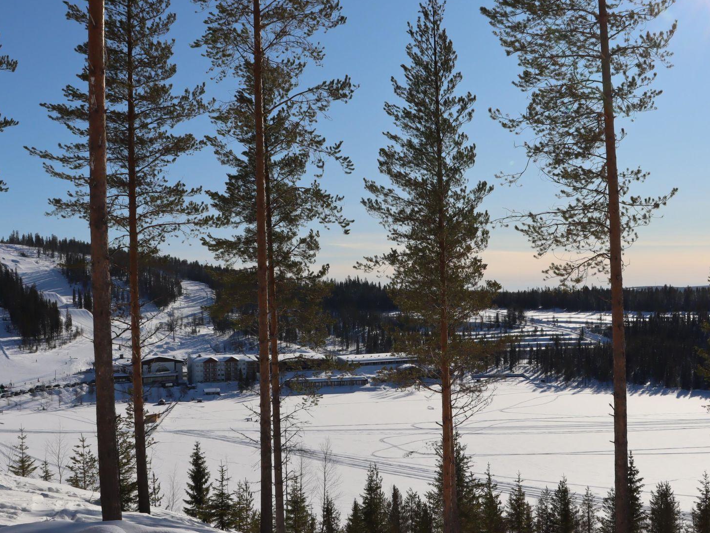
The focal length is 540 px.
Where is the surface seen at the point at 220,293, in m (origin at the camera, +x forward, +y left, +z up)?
(12.59, 3.09, -0.62)

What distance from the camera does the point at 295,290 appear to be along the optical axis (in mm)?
12686

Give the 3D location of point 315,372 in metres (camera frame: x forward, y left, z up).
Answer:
(13.40, 0.95, -2.61)

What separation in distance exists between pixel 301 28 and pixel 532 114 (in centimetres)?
465

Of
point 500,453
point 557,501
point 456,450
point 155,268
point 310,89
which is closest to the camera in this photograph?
point 310,89

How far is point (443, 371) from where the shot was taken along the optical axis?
11414mm

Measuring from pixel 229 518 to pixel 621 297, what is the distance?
75.7 ft

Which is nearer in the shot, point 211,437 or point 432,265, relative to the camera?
point 432,265

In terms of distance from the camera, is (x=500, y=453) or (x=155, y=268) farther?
(x=500, y=453)

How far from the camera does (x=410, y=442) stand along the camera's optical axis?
50370 millimetres

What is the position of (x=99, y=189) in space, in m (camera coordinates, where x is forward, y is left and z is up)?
(6.81, 3.15, 0.95)

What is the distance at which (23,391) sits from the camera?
7571 centimetres

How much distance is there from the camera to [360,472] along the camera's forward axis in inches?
1669

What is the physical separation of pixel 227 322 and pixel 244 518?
61.6 ft

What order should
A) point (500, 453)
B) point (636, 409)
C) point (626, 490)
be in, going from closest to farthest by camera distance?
point (626, 490)
point (500, 453)
point (636, 409)

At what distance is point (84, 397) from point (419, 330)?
76.8 metres

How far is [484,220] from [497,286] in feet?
5.00

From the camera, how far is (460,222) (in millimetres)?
11157

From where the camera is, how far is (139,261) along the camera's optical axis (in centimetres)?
1147

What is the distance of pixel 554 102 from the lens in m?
8.92

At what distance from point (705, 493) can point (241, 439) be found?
127ft

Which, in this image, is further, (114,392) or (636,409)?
(636,409)

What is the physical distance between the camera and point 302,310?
12471mm
